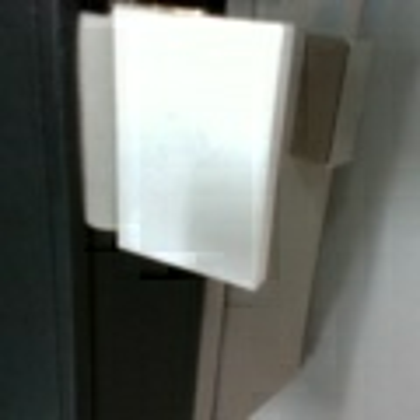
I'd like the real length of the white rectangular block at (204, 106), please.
1.7 in
